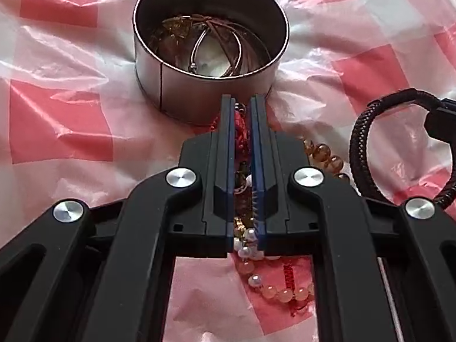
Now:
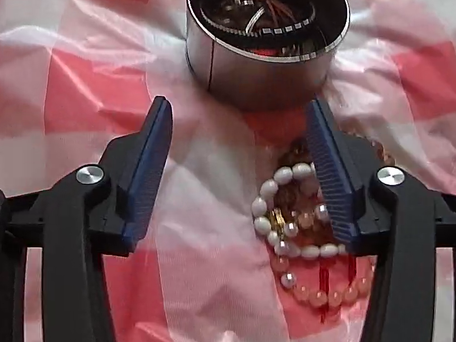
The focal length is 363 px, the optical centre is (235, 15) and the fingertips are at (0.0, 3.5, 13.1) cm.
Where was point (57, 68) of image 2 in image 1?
[17, 98]
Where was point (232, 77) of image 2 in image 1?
[180, 96]
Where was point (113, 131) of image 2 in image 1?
[75, 156]
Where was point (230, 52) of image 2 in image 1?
[176, 72]
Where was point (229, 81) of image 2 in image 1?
[178, 100]
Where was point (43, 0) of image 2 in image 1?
out of view
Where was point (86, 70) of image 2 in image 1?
[44, 99]
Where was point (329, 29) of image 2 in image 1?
[270, 43]
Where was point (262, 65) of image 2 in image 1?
[207, 83]
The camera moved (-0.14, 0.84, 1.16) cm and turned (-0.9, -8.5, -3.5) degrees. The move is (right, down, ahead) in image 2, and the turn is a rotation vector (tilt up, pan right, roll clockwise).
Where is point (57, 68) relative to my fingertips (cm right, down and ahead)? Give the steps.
In image 1: (17, 98)
Lens distortion: too large to triangulate
Depth by eye ≈ 17.5 cm
Right of the camera ≈ -9.5 cm
Down from the camera ≈ 2.8 cm
Offset = (right, down, depth) − fingertips = (-9.5, 2.8, 17.5) − (0.0, 3.5, 13.1) = (-9.5, -0.7, 4.4) cm
Is that point where the fingertips would close? no
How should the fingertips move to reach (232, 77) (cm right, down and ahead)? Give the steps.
In image 1: (180, 96)
Lens distortion: too large to triangulate
Depth by eye ≈ 19.8 cm
Right of the camera = (x − centre x) × depth ÷ focal length = (232 − 235) × 19.8 ÷ 363 = -0.2 cm
Down from the camera = (y − centre y) × depth ÷ focal length = (77 − 15) × 19.8 ÷ 363 = 3.4 cm
Offset = (right, down, depth) − fingertips = (-0.2, 3.4, 19.8) − (0.0, 3.5, 13.1) = (-0.2, -0.1, 6.7) cm
Is that point where the fingertips would close? no
